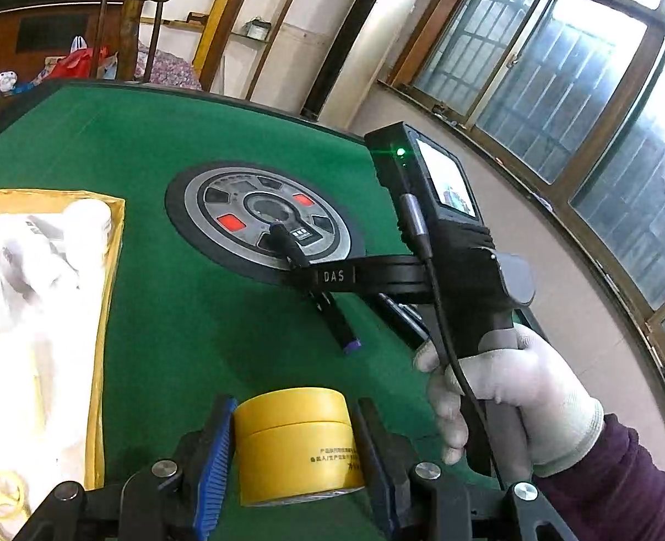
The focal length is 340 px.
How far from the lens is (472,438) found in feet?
0.56

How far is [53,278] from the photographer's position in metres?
0.16

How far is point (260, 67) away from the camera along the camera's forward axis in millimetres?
1863

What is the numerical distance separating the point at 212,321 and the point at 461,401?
0.18 meters

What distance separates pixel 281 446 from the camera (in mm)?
87

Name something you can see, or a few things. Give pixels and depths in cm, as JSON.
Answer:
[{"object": "yellow tape roll", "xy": [297, 446], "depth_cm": 8.7}, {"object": "yellow-rimmed box", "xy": [109, 289], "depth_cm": 16.2}, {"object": "green desk", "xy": [189, 349], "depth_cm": 20.6}, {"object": "round control disc", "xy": [264, 231], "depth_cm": 34.1}]

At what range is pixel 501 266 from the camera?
14.5 centimetres

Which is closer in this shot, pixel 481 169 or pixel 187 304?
pixel 187 304

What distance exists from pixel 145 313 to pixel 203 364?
0.185ft

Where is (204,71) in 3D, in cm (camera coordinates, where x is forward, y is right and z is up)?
(182.2, -76.9, 132.0)

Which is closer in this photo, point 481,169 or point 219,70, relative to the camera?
point 481,169

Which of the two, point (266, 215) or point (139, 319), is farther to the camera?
point (266, 215)

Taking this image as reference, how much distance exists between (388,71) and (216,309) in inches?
89.41

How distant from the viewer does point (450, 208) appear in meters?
0.18

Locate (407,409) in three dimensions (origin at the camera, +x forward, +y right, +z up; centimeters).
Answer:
(25.6, 6.3, -11.1)

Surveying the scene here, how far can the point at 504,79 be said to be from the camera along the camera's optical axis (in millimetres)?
1432

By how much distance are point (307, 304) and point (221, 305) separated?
0.254 feet

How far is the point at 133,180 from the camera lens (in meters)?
0.31
